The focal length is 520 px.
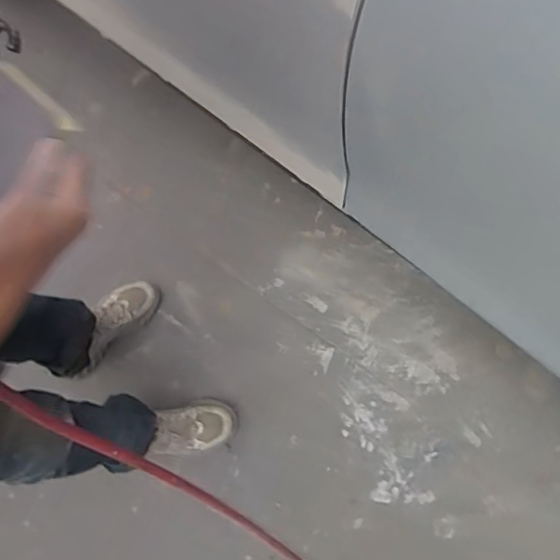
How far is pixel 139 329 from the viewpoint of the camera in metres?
1.25

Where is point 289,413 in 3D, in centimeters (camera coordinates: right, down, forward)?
(2.7, 28.7, 118.9)

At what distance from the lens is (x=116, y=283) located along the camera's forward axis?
49.01 inches

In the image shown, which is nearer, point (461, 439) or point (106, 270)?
point (461, 439)

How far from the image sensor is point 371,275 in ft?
4.03

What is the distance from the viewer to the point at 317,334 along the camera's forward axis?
3.996 feet

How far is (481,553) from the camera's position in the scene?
1.12 meters

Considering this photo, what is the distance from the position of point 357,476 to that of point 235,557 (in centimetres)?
29.1

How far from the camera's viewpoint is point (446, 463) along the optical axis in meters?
1.13

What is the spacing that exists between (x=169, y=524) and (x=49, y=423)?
63.9 centimetres

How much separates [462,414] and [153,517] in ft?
2.26

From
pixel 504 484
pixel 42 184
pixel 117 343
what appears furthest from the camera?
pixel 117 343

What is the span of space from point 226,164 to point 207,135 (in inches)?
3.81

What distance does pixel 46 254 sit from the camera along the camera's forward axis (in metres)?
0.39

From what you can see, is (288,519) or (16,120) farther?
(288,519)

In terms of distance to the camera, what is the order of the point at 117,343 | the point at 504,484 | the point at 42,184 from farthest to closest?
the point at 117,343 > the point at 504,484 > the point at 42,184

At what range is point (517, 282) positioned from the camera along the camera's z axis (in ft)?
1.87

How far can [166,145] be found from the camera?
1323mm

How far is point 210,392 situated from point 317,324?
276 mm

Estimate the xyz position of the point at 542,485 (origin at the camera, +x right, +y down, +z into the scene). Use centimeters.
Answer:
(54.4, 42.1, 107.4)

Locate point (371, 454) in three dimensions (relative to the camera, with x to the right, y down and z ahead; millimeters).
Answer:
(200, 367, 1152)

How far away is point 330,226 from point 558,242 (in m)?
0.81

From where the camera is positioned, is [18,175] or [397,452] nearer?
[18,175]
